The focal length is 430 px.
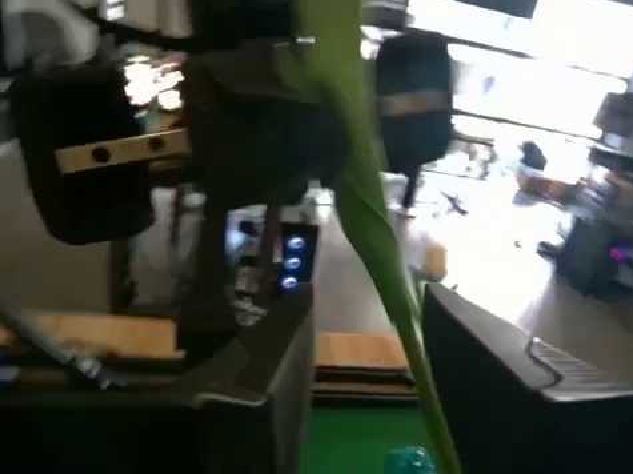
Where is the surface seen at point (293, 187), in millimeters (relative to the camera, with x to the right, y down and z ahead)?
(-7, -17, 150)

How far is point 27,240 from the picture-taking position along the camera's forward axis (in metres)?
2.550

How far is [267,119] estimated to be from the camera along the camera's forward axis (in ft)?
0.485

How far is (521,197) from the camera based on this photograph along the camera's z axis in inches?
166.20

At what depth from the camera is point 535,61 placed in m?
3.824

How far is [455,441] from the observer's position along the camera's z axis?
0.278ft

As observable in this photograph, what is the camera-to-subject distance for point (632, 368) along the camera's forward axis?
243.9 centimetres

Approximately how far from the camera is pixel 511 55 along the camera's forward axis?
12.661 feet

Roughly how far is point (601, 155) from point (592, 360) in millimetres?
1846

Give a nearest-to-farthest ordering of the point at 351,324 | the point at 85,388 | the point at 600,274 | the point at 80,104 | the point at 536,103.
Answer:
the point at 80,104 → the point at 85,388 → the point at 351,324 → the point at 600,274 → the point at 536,103

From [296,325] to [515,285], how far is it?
3.497 metres

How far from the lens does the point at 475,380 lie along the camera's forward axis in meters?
0.075

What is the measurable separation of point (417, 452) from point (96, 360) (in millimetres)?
483

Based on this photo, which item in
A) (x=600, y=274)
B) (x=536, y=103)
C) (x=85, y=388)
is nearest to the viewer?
(x=85, y=388)

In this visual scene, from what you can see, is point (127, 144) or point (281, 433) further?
point (127, 144)

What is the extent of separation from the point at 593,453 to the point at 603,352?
310.7cm

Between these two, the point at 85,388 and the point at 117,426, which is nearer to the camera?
the point at 117,426

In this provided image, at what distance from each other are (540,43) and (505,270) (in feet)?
6.925

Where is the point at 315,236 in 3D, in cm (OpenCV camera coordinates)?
(-0.2, -0.5, 223.0)

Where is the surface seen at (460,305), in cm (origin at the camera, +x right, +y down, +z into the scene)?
(3.0, 1.4, 8.7)

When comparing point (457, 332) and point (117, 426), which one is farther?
point (457, 332)

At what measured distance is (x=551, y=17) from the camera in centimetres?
367.6

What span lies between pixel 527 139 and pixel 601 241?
137.2cm
